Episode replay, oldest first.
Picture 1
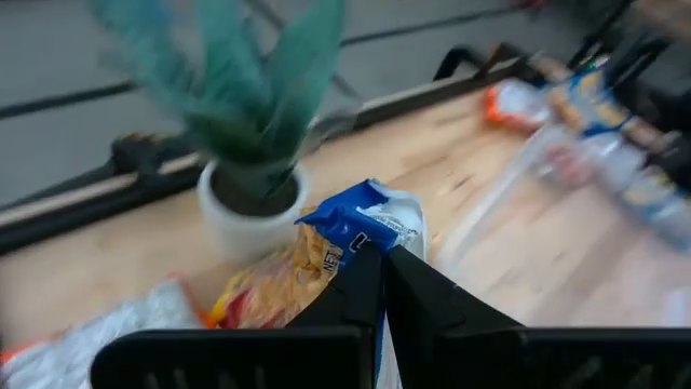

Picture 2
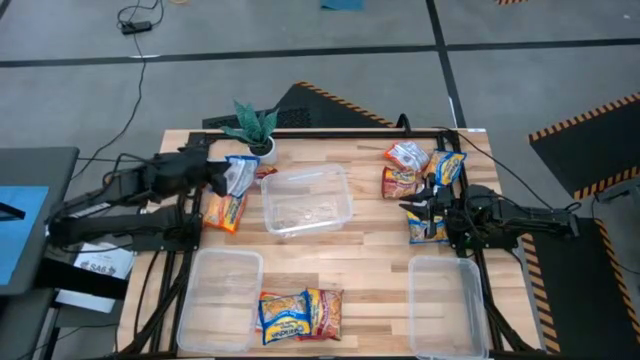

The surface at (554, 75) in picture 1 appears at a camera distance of 28.4 in.
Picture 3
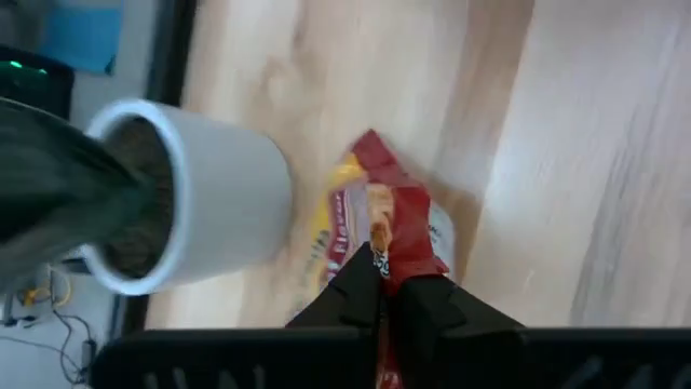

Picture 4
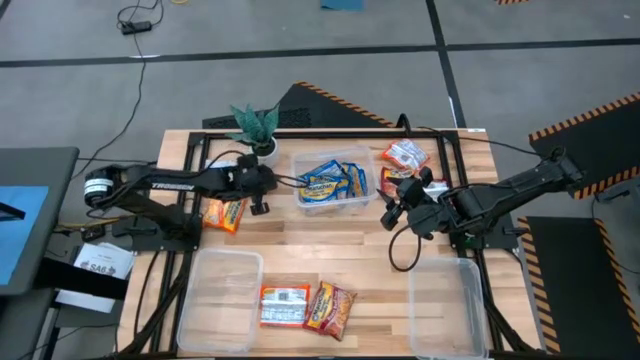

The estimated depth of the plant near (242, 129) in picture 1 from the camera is 9.3 in.
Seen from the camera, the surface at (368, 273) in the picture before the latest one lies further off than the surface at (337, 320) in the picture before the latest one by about 0.8 in.
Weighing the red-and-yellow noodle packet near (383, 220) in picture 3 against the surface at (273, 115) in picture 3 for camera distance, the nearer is the red-and-yellow noodle packet near (383, 220) in picture 3.
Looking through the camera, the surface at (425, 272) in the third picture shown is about 3.2 in away.
